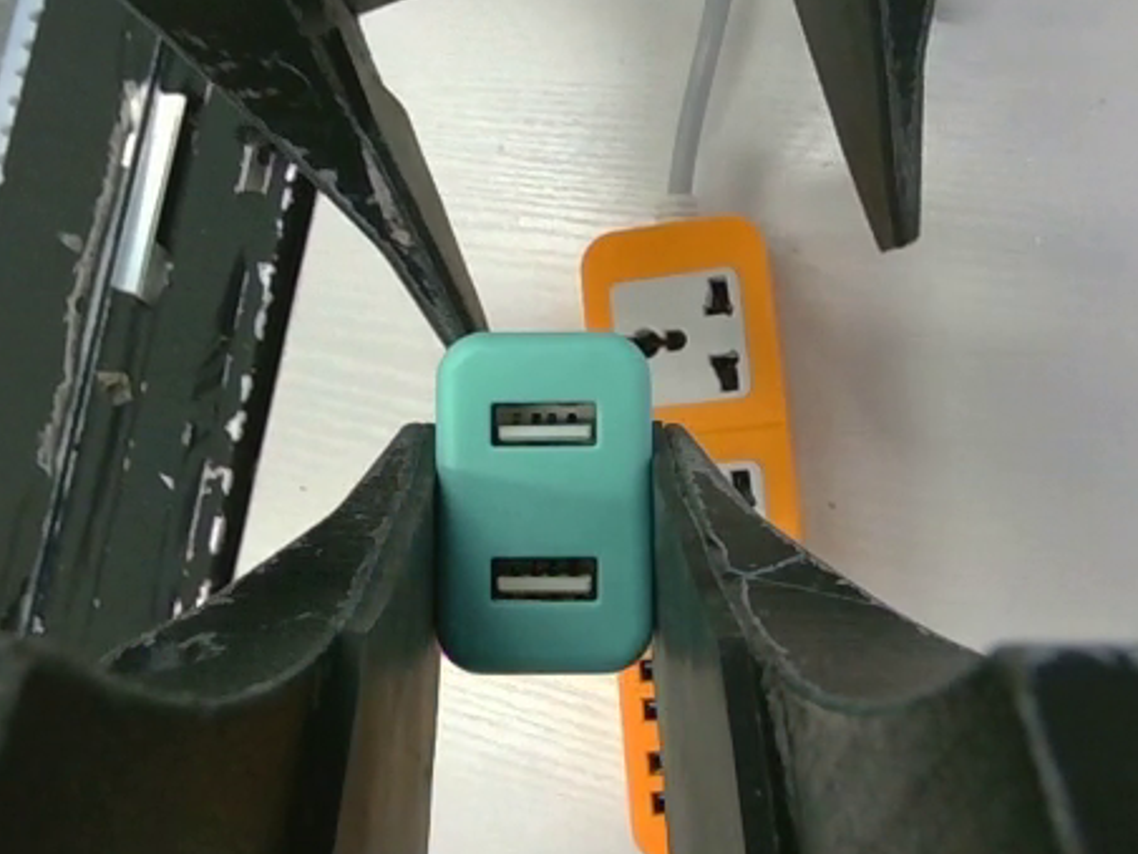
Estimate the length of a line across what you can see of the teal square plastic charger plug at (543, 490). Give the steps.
Actual size ≈ 4.0 cm
Edge pixels: (543, 333), (543, 673)
Size in pixels = 673 - 333 = 340 px
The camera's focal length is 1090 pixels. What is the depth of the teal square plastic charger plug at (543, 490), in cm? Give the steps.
Distance = focal length · actual size / size in pixels = 1090 · 4.0 / 340 = 12.8 cm
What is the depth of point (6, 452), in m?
0.358
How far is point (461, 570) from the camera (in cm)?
12.7
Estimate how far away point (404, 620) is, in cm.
9.5
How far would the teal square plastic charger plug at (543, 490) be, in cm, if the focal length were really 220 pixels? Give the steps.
Distance = focal length · actual size / size in pixels = 220 · 4.0 / 340 = 2.6 cm
